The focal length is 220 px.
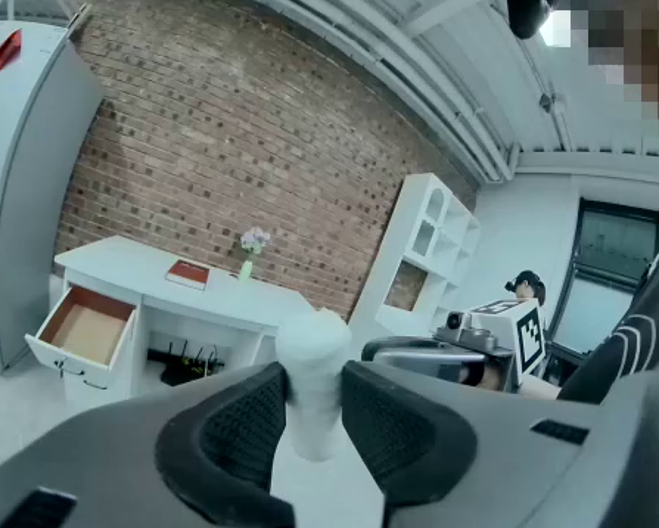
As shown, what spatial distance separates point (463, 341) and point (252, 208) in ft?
4.794

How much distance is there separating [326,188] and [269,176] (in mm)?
449

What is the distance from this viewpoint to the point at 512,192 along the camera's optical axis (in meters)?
2.238

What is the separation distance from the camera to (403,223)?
1782mm

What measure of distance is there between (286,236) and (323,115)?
964 millimetres

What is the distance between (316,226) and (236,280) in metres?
0.720

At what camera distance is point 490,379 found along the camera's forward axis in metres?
0.173

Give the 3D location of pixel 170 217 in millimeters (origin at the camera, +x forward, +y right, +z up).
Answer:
(1189, -1001, 292)

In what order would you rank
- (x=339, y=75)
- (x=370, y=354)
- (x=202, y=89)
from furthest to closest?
1. (x=339, y=75)
2. (x=202, y=89)
3. (x=370, y=354)

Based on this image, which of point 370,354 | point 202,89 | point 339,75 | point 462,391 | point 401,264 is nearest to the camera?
point 462,391

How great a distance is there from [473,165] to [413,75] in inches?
59.14

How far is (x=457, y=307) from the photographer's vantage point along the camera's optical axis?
2374 mm

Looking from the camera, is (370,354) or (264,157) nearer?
(370,354)

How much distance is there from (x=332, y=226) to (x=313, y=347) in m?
1.678

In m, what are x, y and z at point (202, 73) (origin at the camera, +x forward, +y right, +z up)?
(1.029, -0.799, 1.243)

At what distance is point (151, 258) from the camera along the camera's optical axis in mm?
996

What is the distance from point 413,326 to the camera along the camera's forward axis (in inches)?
74.12

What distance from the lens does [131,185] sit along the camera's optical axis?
3.365ft

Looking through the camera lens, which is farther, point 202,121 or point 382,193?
point 382,193

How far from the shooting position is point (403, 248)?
5.609 feet

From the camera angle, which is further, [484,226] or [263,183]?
[484,226]

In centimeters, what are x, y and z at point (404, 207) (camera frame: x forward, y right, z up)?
(181.3, 63.8, 47.6)

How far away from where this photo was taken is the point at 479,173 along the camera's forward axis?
2.478m
